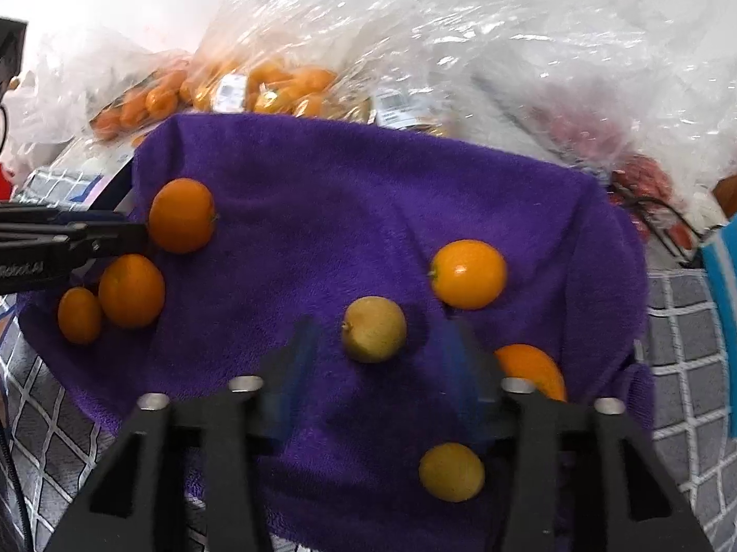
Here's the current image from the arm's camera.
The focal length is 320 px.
Would you mind estimating how wide the yellow-green fruit located at (x=374, y=328) is (inches)?
It measures about 1.0 inches.
From this photo, how wide is the kumquat located at (x=468, y=273) (inches)?
Somewhere near 1.4 inches.
Which is nearer in depth, the yellow fruit located at (x=451, y=471) or the yellow-green fruit located at (x=374, y=328)?
The yellow fruit, I think.
Which is closer: the purple towel located at (x=350, y=190), the kumquat located at (x=468, y=273)?
The kumquat is nearer.
